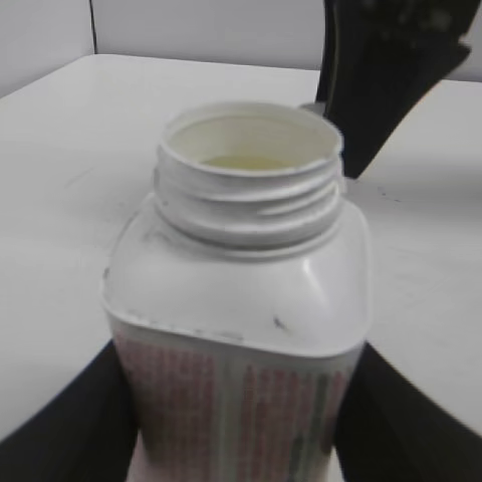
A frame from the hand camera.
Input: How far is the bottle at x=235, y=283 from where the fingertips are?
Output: about 3.9 centimetres
